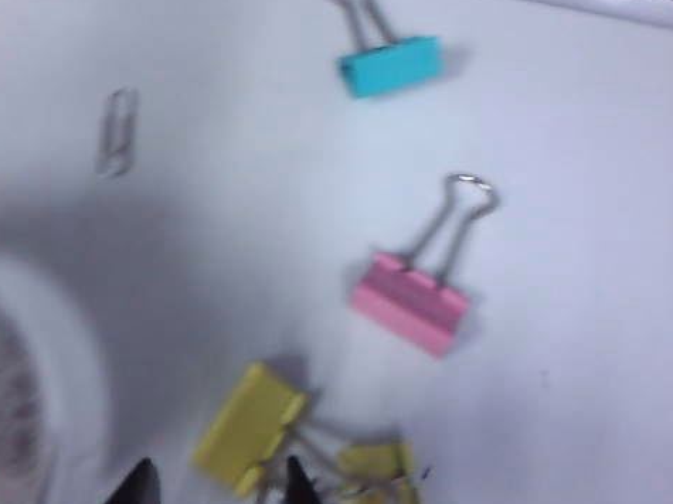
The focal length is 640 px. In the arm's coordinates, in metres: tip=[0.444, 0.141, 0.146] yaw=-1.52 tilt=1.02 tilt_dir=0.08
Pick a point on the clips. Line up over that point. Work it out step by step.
Clips: pixel (251, 428)
Going straight down, the gripper lands at: (257, 493)
Offset right in the image ≈ -0.002 m
Offset up in the image ≈ 0.013 m
Image right, in the arm's axes = (cos(yaw), sin(yaw)) = (cos(-1.52), sin(-1.52)) = (0.051, -0.999)
Image up, in the arm's axes = (-sin(yaw), cos(yaw)) = (0.999, 0.051)
Move = offset right × image right + offset up × image up = -0.002 × (0.051, -0.999) + 0.013 × (0.999, 0.051) = (0.013, 0.003) m
Target = tip + move = (0.444, 0.141) + (0.013, 0.003) = (0.457, 0.144) m
Length of the move = √(0.013² + 0.003²) = 0.013 m
Lined up to begin with (within 0.02 m)? 0.013 < 0.02, so yes
